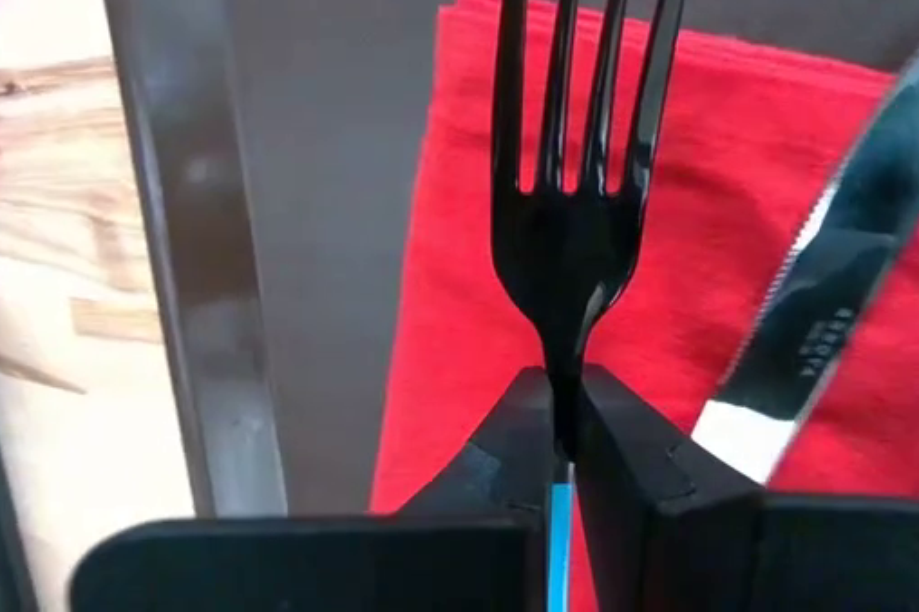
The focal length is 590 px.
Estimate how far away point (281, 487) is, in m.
0.201
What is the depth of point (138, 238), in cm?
22.1
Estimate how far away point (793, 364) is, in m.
0.114
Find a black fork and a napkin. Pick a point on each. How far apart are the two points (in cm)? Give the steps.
Black fork: at (565, 234), depth ≈ 10.1 cm
Napkin: at (769, 105), depth ≈ 11.0 cm
Offset in the image plane ≈ 4.7 cm
Depth offset = 11.0 - 10.1 = 0.9 cm
Distance = sqrt(offset in the image plane^2 + depth offset^2) = sqrt(4.7^2 + 0.9^2) = 4.8 cm
